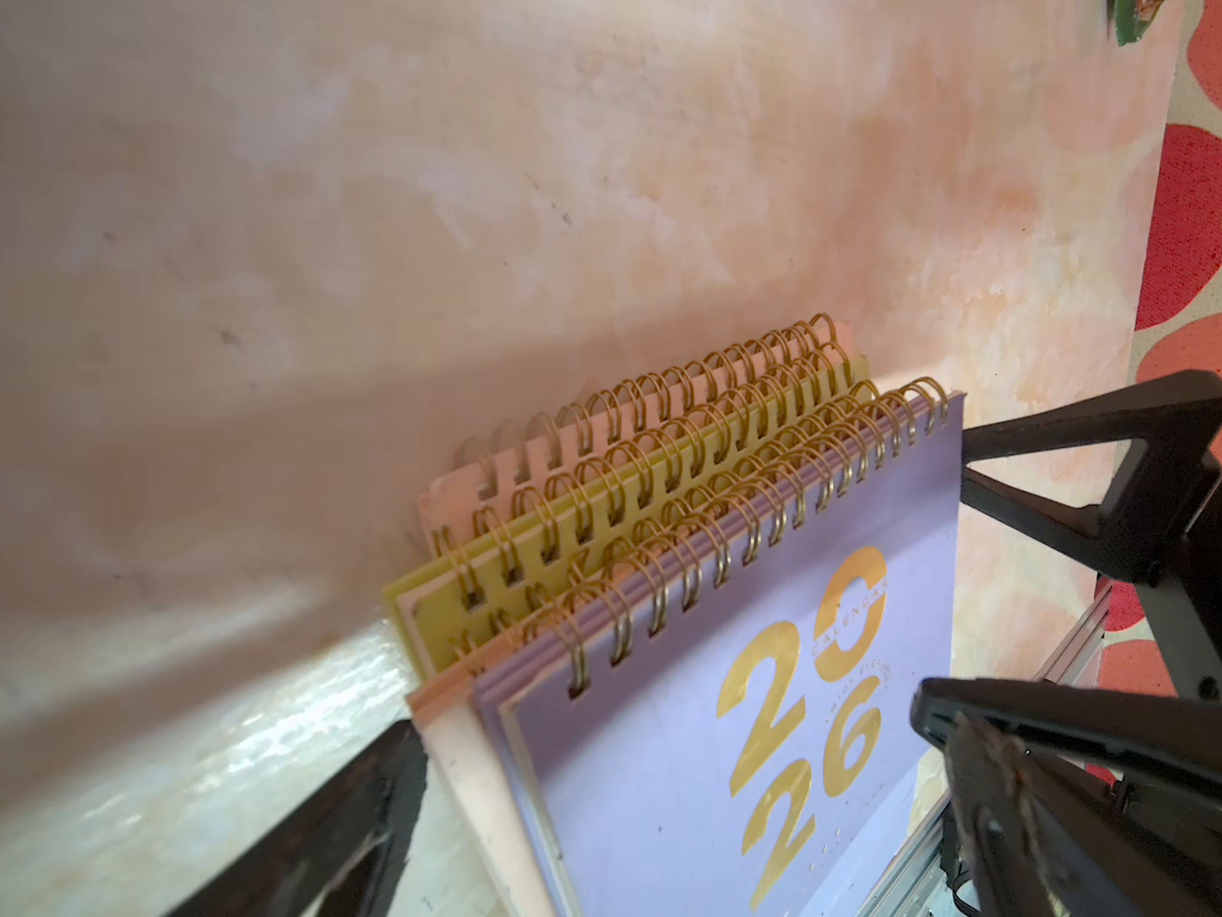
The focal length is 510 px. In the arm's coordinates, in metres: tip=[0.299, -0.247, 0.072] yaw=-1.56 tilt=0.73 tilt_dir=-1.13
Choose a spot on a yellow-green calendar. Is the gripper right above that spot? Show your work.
Yellow-green calendar: at (421, 613)
Where the gripper would land: (641, 705)
Gap right in the image ~ -0.035 m
Gap up in the image ~ 0.022 m
Image right, in the arm's axes = (cos(yaw), sin(yaw)) = (cos(-1.56), sin(-1.56)) = (0.011, -1.000)
Image up, in the arm's axes = (-sin(yaw), cos(yaw)) = (1.000, 0.011)
Move = gap right * image right + gap up * image up = -0.035 * (0.011, -1.000) + 0.022 * (1.000, 0.011) = (0.022, 0.035) m
New position = tip + move = (0.299, -0.247) + (0.022, 0.035) = (0.321, -0.212) m
Length of the move = sqrt(0.022**2 + 0.035**2) = 0.041 m
Lined up (within 0.02 m)? 0.041 >= 0.02, so no
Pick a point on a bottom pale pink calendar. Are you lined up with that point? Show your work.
Bottom pale pink calendar: at (447, 510)
Where the gripper would land: (641, 705)
Gap right in the image ~ -0.025 m
Gap up in the image ~ 0.035 m
Image right, in the arm's axes = (cos(yaw), sin(yaw)) = (cos(-1.56), sin(-1.56)) = (0.011, -1.000)
Image up, in the arm's axes = (-sin(yaw), cos(yaw)) = (1.000, 0.011)
Move = gap right * image right + gap up * image up = -0.025 * (0.011, -1.000) + 0.035 * (1.000, 0.011) = (0.035, 0.025) m
New position = tip + move = (0.299, -0.247) + (0.035, 0.025) = (0.334, -0.222) m
Length of the move = sqrt(0.035**2 + 0.025**2) = 0.043 m
Lined up (within 0.02 m)? 0.043 >= 0.02, so no
